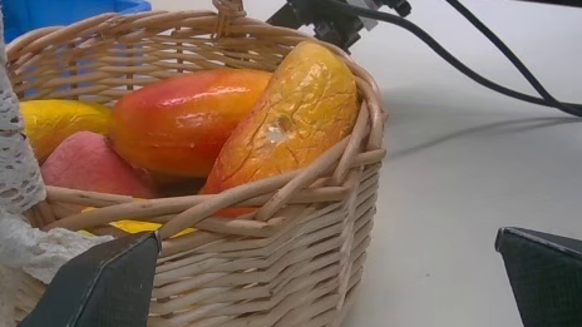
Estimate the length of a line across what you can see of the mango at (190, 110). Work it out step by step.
True span ≈ 5.0 cm
Endpoints: (190, 74), (190, 177)
Apparent span = 177 − 74 = 103 px
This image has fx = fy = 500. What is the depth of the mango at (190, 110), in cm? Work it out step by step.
Distance from the camera = focal length × true span ÷ apparent span = 500 × 5.0 ÷ 103 = 24.3 cm
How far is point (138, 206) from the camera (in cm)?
14.3
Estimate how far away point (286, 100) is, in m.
0.203
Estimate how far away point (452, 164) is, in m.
0.348
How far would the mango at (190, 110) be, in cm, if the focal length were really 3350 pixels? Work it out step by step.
Distance from the camera = focal length × true span ÷ apparent span = 3350 × 5.0 ÷ 103 = 162.6 cm
